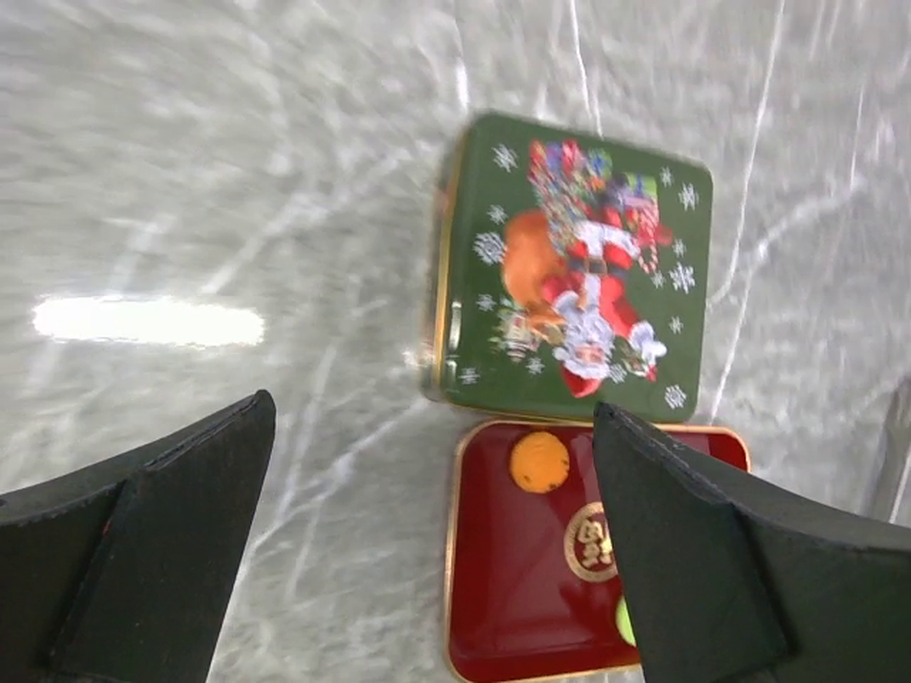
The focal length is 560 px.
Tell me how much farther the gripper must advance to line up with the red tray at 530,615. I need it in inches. 0.7 inches
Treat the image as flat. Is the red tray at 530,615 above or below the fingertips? Below
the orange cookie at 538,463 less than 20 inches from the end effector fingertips Yes
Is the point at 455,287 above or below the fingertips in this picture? Above
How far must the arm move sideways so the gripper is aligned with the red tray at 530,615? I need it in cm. Right: 5.8 centimetres
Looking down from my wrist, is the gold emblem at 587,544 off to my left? No
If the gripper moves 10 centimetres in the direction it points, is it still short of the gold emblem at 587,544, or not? No
